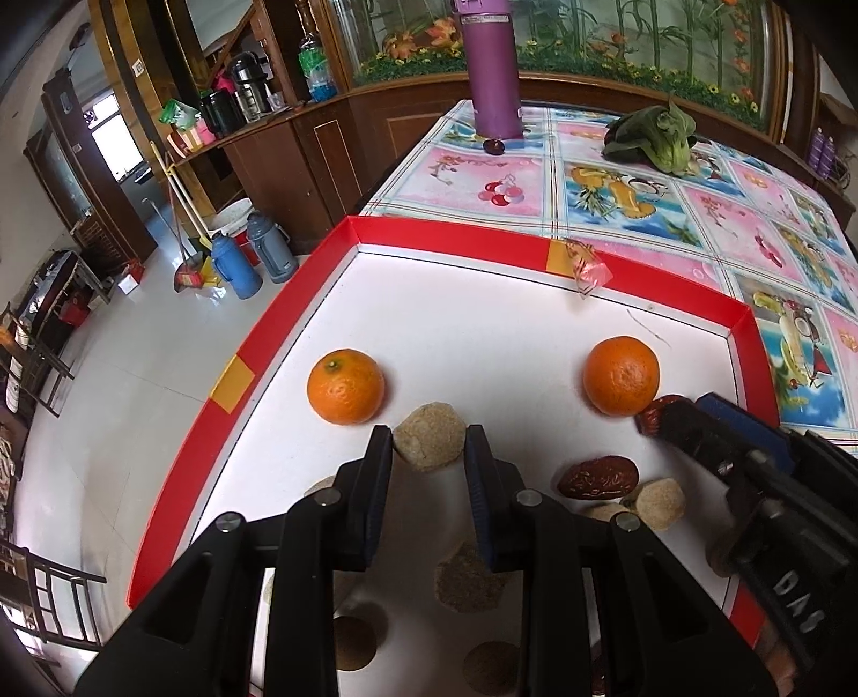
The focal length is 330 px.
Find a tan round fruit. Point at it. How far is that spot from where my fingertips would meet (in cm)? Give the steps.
Where the fingertips would meet: at (424, 439), depth ≈ 13.1 cm
Tan round fruit: at (429, 437), depth ≈ 11.4 cm
Forward = object depth - fingertip depth = 11.4 - 13.1 = -1.7 cm
Right of the fingertips ≈ 0.2 cm
Down from the fingertips ≈ -0.5 cm
Distance = √(forward² + right² + down²) = √((-1.7)² + 0.2² + (-0.5)²) = 1.8 cm
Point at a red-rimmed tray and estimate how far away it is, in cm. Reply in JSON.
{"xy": [451, 236], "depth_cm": 18.0}
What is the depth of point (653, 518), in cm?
8.8
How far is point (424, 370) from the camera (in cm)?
15.3
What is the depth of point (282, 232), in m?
1.38
